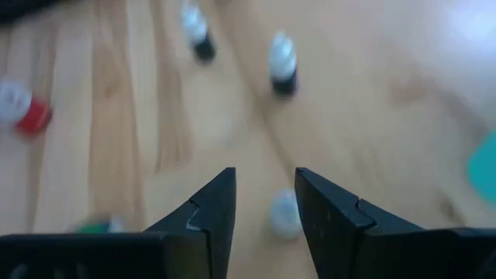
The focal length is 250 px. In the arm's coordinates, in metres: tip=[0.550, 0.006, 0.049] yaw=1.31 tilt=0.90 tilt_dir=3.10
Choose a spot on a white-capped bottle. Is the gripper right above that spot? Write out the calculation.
White-capped bottle: pixel (283, 215)
Where the gripper would land: (285, 209)
Gap right in the image ≈ -0.002 m
Gap up in the image ≈ -0.003 m
Image right, in the arm's axes = (cos(yaw), sin(yaw)) = (cos(1.31), sin(1.31)) = (0.258, 0.966)
Image up, in the arm's axes = (-sin(yaw), cos(yaw)) = (-0.966, 0.258)
Move = gap right × image right + gap up × image up = -0.002 × (0.258, 0.966) + (-0.003) × (-0.966, 0.258) = (0.002, -0.003) m
New position = tip + move = (0.550, 0.006) + (0.002, -0.003) = (0.552, 0.003) m
Distance to move = √(0.002² + (-0.003)²) = 0.004 m
Lined up (within 0.02 m)? 0.004 < 0.02, so yes
